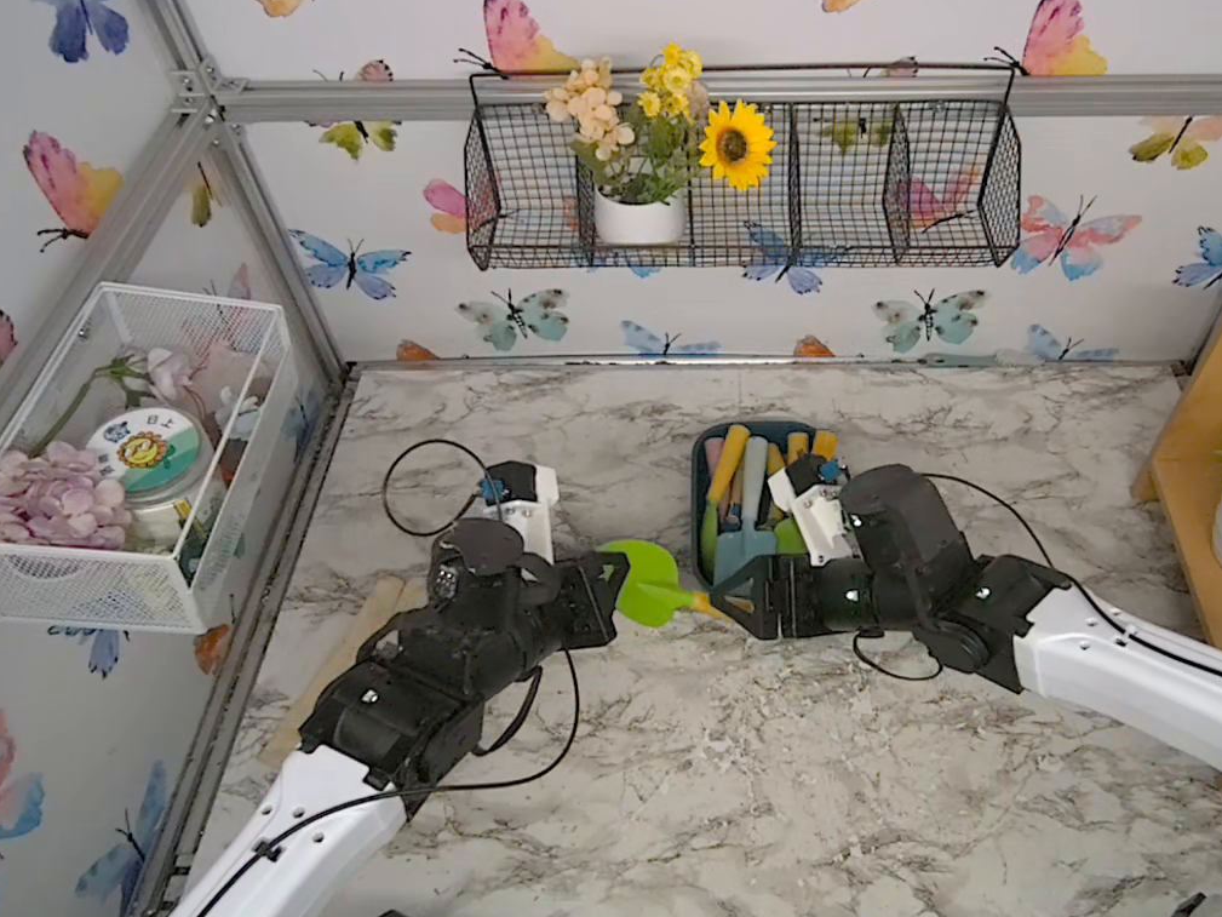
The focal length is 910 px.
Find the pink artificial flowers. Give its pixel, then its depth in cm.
(59, 494), 60.8 cm
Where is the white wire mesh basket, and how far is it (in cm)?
(132, 477), 65.2 cm
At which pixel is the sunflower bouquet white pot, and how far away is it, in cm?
(643, 137), 88.0 cm
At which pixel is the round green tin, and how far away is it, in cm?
(155, 453), 66.7 cm
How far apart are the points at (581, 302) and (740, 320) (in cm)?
21.1
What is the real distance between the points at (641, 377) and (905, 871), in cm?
68.6
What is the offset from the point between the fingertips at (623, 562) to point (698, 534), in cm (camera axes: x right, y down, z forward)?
5.6, -0.3, 23.0
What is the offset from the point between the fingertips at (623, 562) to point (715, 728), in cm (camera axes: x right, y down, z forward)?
7.6, 18.5, 15.3
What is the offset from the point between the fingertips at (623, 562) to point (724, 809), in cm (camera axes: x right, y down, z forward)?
8.5, 24.6, 10.0
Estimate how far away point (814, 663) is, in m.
0.964
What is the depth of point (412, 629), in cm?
56.4
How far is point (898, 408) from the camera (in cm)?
119.4
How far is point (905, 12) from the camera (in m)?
0.907
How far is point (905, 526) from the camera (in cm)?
62.3
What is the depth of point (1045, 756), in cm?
90.1
